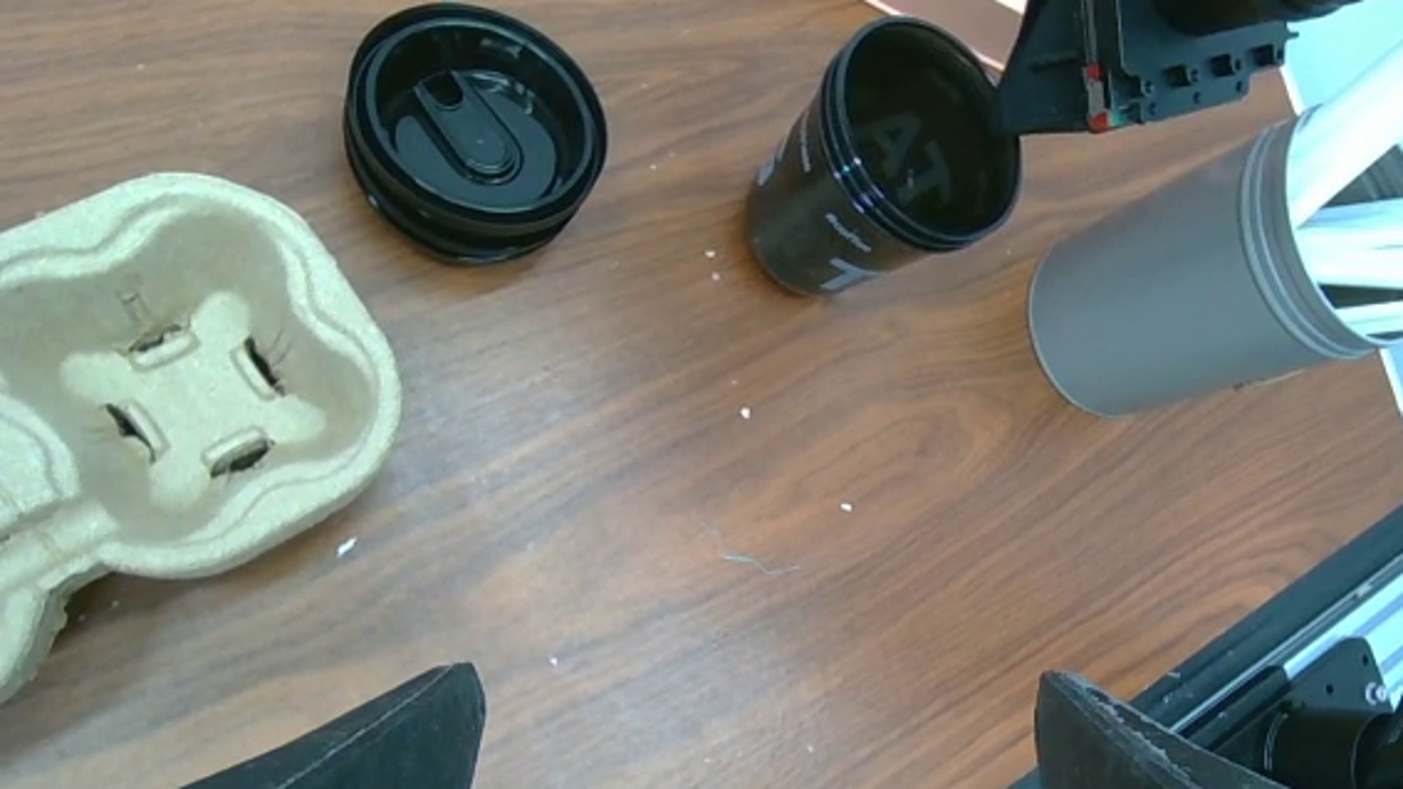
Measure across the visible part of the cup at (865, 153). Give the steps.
True span ≈ 7.7 cm
Edges: (827, 68), (915, 261)
Apparent span = √((915 − 827)² + (261 − 68)²) = 212 px
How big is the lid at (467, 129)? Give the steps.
True span ≈ 9.2 cm
Edges: (401, 228), (533, 31)
Apparent span = √((533 − 401)² + (228 − 31)²) = 237 px
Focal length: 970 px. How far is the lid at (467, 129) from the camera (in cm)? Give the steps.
Distance from the camera = focal length × true span ÷ apparent span = 970 × 9.2 ÷ 237 = 37.7 cm
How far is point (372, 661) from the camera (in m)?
0.36
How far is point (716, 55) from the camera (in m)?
0.45
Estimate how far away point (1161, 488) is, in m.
0.55
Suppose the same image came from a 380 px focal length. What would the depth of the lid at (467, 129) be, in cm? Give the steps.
Distance from the camera = focal length × true span ÷ apparent span = 380 × 9.2 ÷ 237 = 14.8 cm
